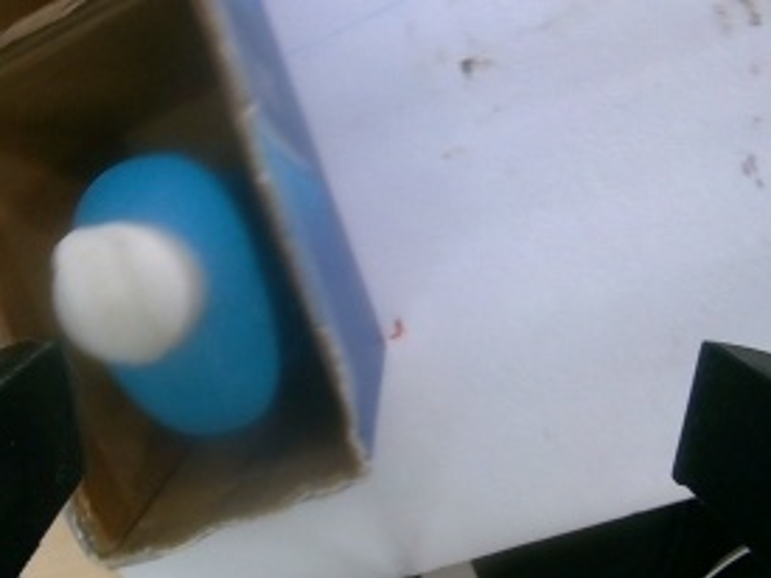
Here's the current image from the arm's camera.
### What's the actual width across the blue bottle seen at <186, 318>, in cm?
5.2

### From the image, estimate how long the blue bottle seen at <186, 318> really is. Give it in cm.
7.6

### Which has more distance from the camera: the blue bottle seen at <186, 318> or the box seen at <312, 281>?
box

